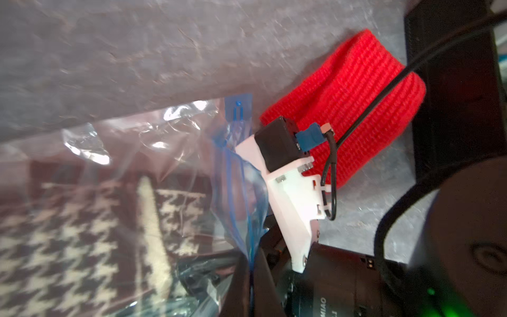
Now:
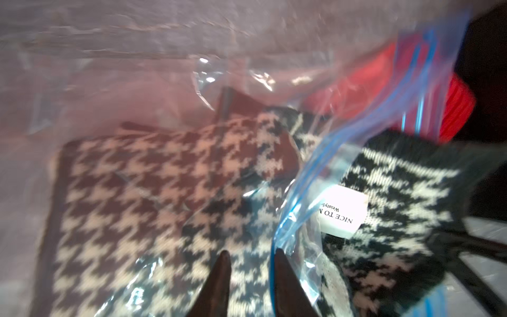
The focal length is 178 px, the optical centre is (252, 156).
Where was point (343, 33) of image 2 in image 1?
[300, 29]
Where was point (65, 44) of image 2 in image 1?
[56, 83]
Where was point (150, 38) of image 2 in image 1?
[125, 66]
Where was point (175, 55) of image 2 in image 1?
[147, 77]
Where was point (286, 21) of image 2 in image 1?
[243, 28]
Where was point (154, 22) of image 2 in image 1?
[127, 51]
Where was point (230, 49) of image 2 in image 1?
[194, 63]
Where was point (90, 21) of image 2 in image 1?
[74, 61]
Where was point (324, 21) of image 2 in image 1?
[280, 22]
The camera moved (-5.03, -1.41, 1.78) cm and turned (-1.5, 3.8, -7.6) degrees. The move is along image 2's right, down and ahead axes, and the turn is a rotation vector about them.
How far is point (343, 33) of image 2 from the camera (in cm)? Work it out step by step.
In image 1: (300, 29)
Lens distortion: small, but non-square pixels can throw off triangulation
Estimated depth ≈ 24.7 cm
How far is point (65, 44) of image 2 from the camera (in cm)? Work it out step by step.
In image 1: (56, 83)
Lens distortion: small, but non-square pixels can throw off triangulation
Estimated depth ≈ 18.2 cm
